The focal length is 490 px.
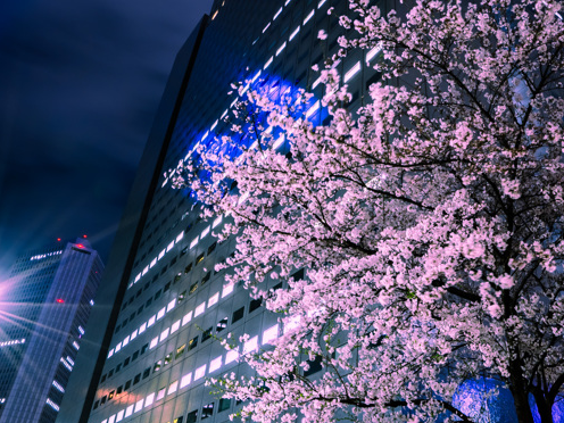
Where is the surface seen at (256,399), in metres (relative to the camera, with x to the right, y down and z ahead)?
(-0.57, 5.42, 15.26)

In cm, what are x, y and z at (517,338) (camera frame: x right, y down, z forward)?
(480, 262, 937)

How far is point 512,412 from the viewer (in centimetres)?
2132

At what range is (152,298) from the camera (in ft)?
198

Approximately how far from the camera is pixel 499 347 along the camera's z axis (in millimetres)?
9644

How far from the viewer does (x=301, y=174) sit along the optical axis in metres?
11.6

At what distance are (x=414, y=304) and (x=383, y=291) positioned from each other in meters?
0.77

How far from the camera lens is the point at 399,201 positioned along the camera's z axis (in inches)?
503

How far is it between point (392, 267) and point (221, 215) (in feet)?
120

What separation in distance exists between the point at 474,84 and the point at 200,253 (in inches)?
1625

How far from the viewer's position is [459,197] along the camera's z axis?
965cm

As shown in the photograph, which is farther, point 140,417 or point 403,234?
point 140,417

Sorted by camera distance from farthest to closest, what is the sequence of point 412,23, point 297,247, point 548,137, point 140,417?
point 140,417 → point 297,247 → point 412,23 → point 548,137

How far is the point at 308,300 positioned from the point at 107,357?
62936 mm

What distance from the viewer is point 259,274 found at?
48.8 feet

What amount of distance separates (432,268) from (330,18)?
3462 cm

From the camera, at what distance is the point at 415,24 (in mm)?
10509

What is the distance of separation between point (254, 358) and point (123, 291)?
63168 millimetres

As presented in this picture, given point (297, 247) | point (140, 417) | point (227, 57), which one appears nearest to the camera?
point (297, 247)

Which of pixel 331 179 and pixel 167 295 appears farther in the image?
pixel 167 295

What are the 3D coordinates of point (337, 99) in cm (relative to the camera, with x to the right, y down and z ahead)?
(148, -297, 1267)

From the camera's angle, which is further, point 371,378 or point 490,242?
point 371,378

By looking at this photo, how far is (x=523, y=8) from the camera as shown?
1005 centimetres
